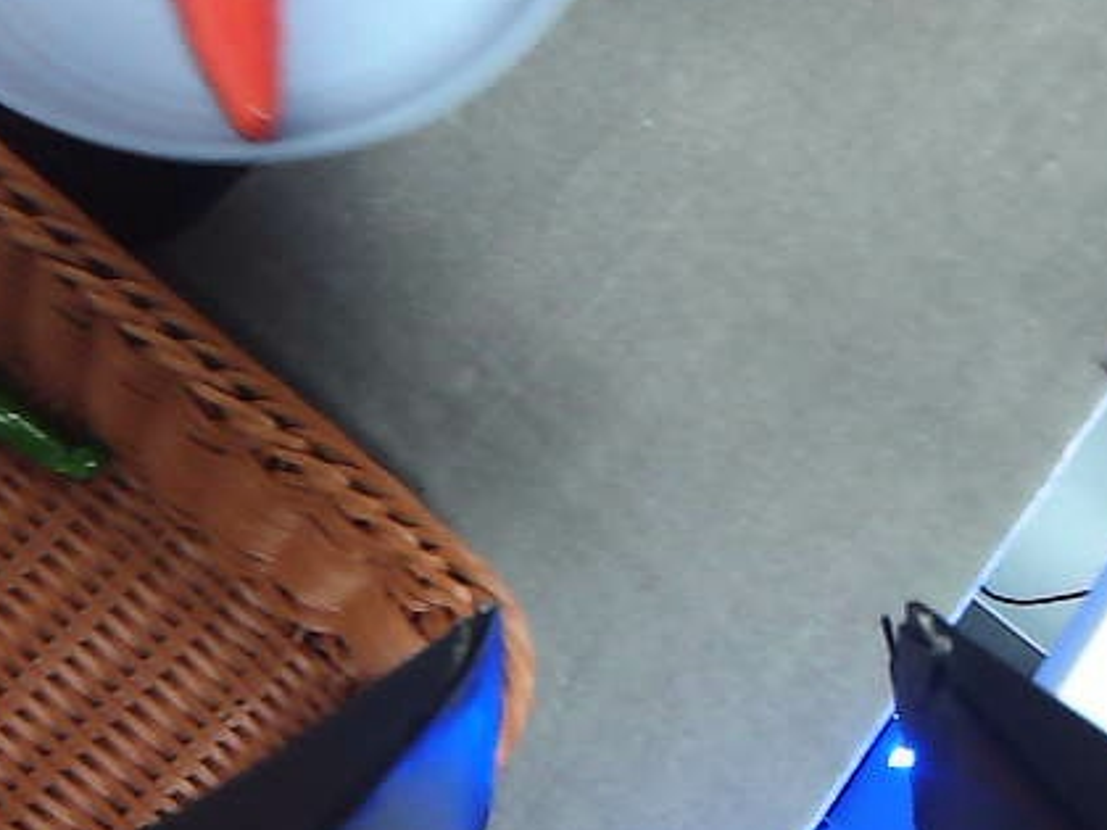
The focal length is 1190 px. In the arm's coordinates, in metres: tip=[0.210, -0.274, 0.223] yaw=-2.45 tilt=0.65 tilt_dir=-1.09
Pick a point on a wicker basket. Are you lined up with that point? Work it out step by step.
Wicker basket: pixel (69, 654)
Going straight down, the gripper lands at: (585, 705)
Gap right in the picture ≈ -0.133 m
Gap up in the picture ≈ 0.014 m
Picture right, in the arm's axes = (cos(yaw), sin(yaw)) = (cos(-2.45), sin(-2.45)) = (-0.770, -0.638)
Picture up, in the arm's axes = (-sin(yaw), cos(yaw)) = (0.638, -0.770)
Move = gap right · picture right + gap up · picture up = -0.133 · (-0.770, -0.638) + 0.014 · (0.638, -0.770) = (0.111, 0.074) m
Target = tip + move = (0.210, -0.274) + (0.111, 0.074) = (0.321, -0.200) m
Length of the move = √(0.111² + 0.074²) = 0.133 m
Lined up (within 0.02 m)? 0.133 ≥ 0.02, so no
